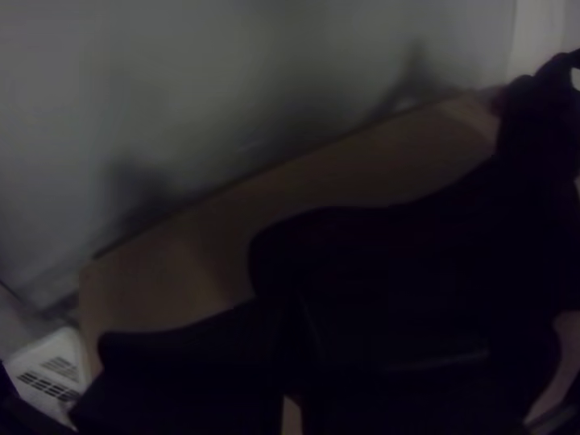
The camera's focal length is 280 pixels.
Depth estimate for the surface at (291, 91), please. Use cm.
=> Roughly 52.2 cm from the viewpoint.
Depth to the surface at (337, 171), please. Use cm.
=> Somewhere near 44.0 cm.
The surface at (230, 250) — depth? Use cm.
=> Roughly 37.4 cm from the viewpoint.
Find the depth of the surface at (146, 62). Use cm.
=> Roughly 36.1 cm from the viewpoint.
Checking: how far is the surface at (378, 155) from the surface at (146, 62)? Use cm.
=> My estimate is 42.4 cm.
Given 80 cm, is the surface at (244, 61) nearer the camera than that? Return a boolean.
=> True
